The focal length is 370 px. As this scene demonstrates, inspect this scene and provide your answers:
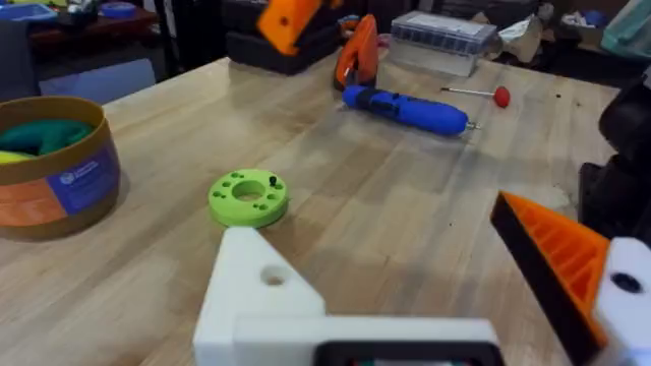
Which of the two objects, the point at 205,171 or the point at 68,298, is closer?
the point at 68,298

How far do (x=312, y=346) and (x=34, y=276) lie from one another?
0.357 metres

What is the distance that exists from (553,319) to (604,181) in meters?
0.337

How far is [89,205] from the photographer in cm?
37.4

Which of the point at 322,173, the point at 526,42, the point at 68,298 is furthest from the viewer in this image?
the point at 526,42

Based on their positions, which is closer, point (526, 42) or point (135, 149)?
point (135, 149)

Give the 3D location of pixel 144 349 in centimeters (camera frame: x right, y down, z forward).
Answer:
(-13.9, 12.7, 29.0)

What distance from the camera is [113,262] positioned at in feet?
1.166

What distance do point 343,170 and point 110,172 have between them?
27.3 centimetres

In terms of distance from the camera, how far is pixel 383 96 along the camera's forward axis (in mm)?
603

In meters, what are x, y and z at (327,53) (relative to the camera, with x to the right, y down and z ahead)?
(0.010, -0.305, 0.848)

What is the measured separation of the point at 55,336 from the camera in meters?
0.295

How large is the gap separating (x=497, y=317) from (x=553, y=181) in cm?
26.2

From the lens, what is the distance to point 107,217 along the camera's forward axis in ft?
1.326

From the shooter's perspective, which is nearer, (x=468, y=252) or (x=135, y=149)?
(x=468, y=252)

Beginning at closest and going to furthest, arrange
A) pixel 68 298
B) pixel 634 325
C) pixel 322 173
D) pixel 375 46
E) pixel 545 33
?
pixel 634 325, pixel 68 298, pixel 322 173, pixel 375 46, pixel 545 33

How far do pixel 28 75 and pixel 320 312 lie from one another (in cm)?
118.7

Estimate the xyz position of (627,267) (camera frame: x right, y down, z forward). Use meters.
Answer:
(0.129, 0.034, 0.157)

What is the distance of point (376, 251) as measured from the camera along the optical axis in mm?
383

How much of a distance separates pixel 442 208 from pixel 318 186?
0.501 feet

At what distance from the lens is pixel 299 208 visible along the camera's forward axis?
0.431m

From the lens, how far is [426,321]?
0.103 m

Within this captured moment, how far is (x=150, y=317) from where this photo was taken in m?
0.312
